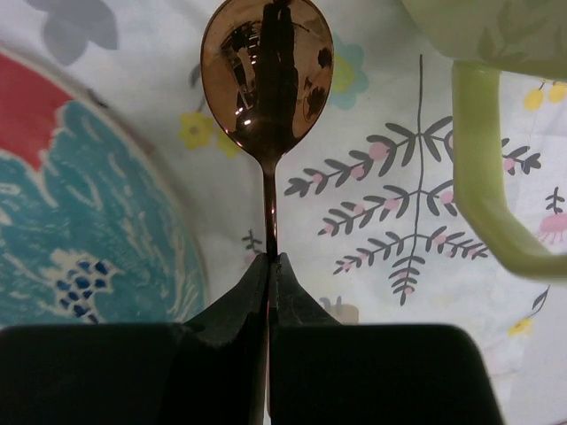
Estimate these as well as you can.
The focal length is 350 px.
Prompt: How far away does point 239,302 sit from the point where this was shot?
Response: 9.2 cm.

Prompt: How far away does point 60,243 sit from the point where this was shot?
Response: 15.1 cm.

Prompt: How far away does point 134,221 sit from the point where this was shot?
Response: 14.2 cm.

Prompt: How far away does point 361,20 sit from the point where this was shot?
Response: 12.6 cm.

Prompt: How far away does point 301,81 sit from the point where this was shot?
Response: 11.6 cm.

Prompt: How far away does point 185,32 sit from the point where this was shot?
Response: 12.5 cm.

